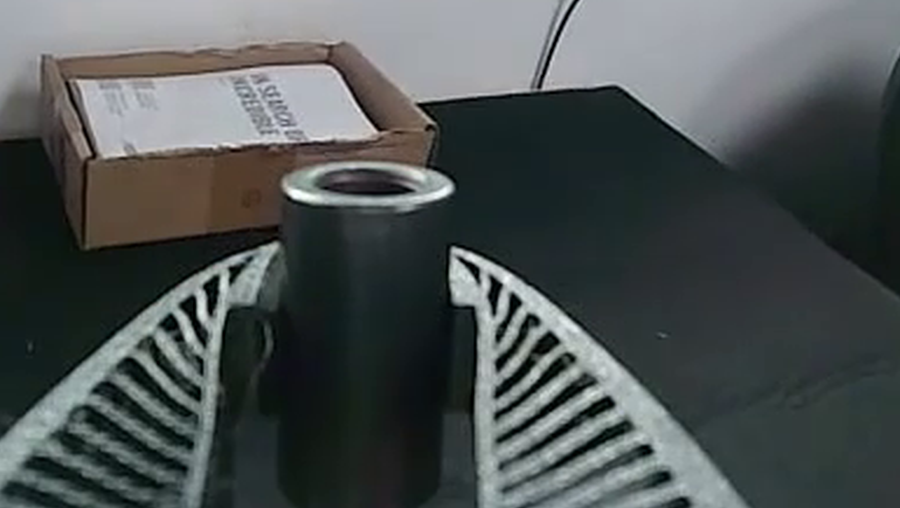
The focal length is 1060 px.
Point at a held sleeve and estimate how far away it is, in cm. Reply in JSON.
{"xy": [365, 361], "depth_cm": 12.2}
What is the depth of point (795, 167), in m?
0.990
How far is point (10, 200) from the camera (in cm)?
55.3
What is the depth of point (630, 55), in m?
0.818
